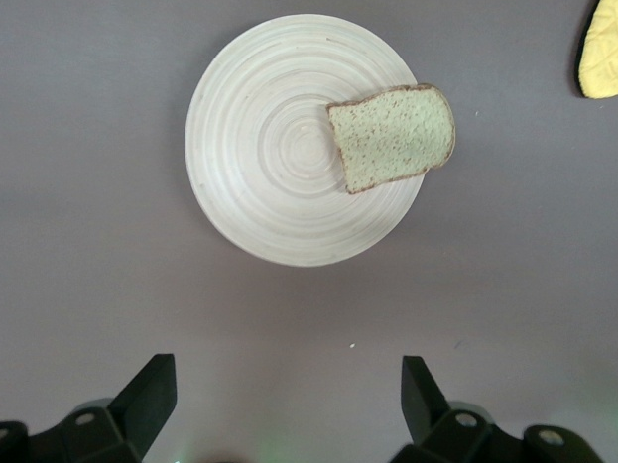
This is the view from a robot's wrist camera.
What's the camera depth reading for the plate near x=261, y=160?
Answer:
roughly 0.495 m
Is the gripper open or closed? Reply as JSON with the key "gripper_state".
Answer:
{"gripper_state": "open"}
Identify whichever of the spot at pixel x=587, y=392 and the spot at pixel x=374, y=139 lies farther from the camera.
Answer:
the spot at pixel x=587, y=392
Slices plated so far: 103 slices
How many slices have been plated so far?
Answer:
So far, 103 slices have been plated.
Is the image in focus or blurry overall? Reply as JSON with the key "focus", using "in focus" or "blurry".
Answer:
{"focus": "in focus"}
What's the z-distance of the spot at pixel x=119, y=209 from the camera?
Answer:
roughly 0.500 m
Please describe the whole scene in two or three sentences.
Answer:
A slice of bread lies on a round, pale plate with swirling rings, hanging slightly over its right edge, on a plain grey surface. Two black gripper fingers reach in from the bottom, spread apart with nothing between them. Part of a yellow object with a dark edge shows in the upper right corner.
